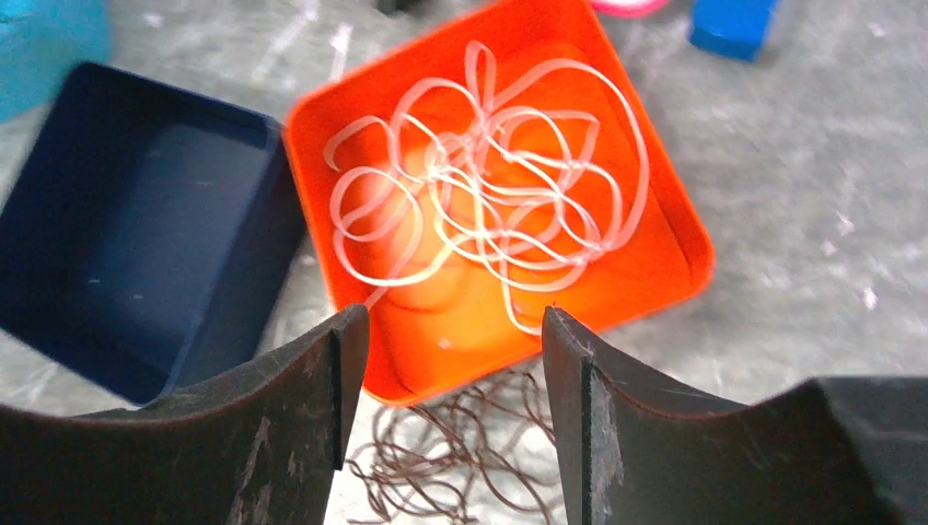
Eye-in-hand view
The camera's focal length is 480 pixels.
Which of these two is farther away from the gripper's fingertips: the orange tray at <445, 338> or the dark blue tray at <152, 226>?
dark blue tray
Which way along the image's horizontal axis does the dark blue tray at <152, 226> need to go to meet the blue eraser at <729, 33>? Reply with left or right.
right
